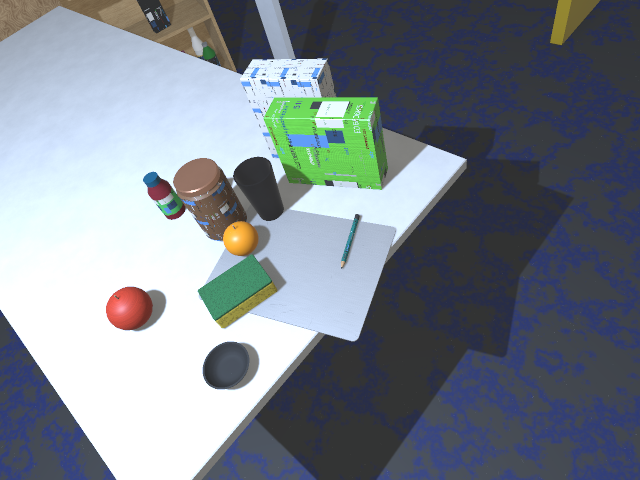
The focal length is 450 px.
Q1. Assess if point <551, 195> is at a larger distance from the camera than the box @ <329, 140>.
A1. yes

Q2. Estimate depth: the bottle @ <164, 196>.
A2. about 88.6 centimetres

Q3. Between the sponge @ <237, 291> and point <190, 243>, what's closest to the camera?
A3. the sponge @ <237, 291>

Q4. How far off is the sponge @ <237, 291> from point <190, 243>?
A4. about 20.1 centimetres

